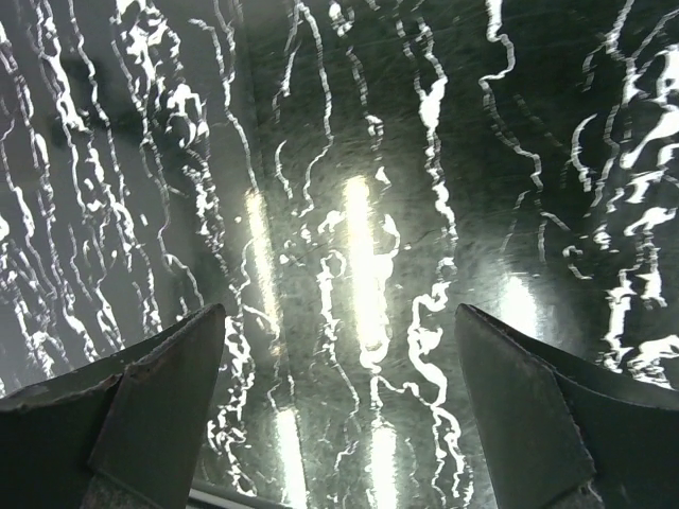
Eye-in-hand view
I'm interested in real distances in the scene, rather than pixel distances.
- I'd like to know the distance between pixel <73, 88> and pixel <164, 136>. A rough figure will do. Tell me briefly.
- The distance separating pixel <73, 88> and pixel <164, 136> is roughly 105 mm.
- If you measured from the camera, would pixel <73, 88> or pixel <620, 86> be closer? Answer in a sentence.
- Of pixel <73, 88> and pixel <620, 86>, the lower depth value goes to pixel <620, 86>.
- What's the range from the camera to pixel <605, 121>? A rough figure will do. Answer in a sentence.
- In this image, the depth of pixel <605, 121> is roughly 218 mm.
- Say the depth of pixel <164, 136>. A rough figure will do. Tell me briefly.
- The camera depth at pixel <164, 136> is 333 mm.
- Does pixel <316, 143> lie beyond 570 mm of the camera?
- no
